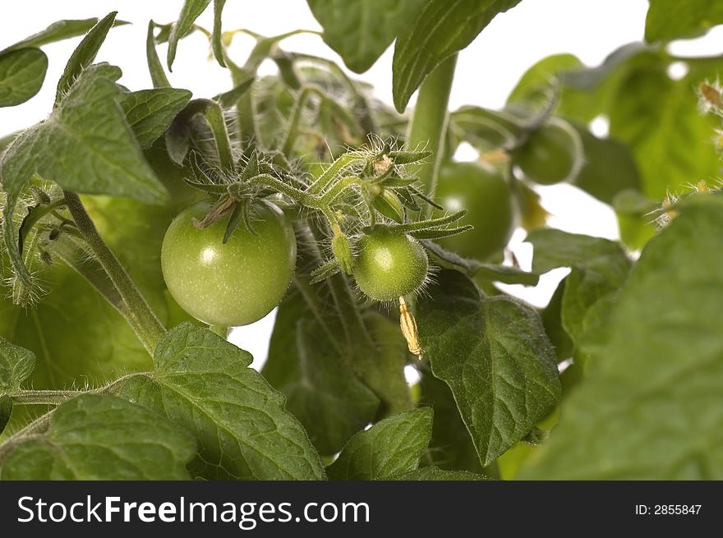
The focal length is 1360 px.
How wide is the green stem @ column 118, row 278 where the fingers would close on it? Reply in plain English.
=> Probably around 0.3 centimetres.
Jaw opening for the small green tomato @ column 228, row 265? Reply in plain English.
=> Probably around 2.5 centimetres.
